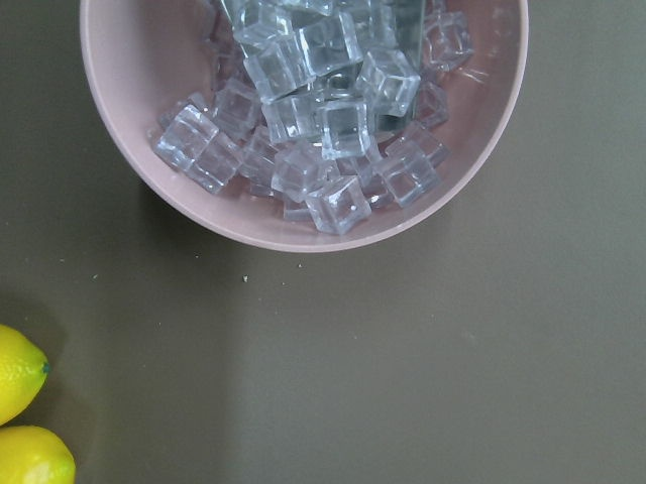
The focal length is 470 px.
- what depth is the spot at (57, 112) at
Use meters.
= 0.300
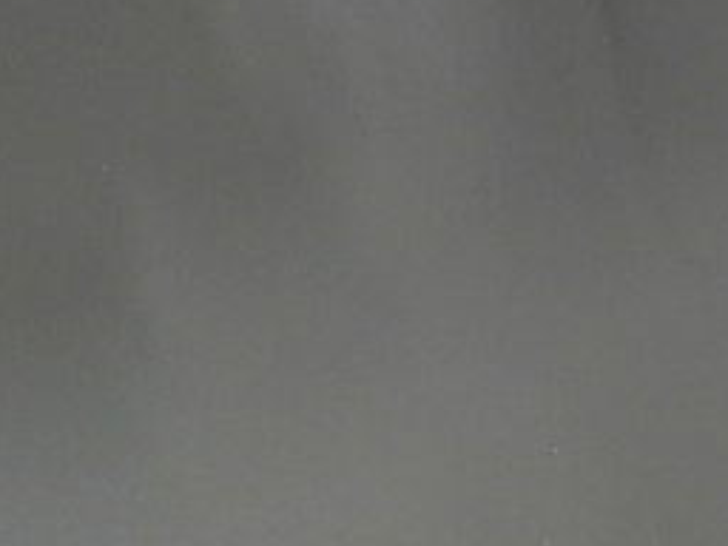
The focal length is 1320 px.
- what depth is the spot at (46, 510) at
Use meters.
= 0.371
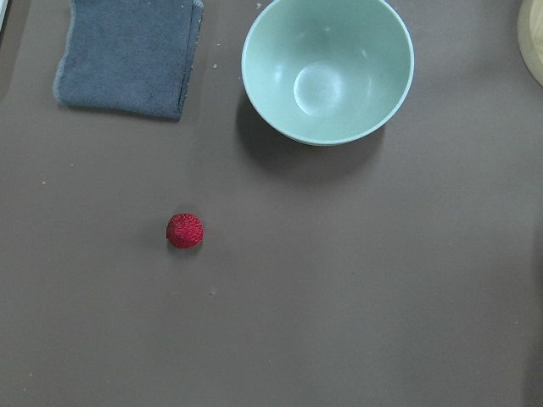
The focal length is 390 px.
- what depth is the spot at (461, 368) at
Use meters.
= 0.325
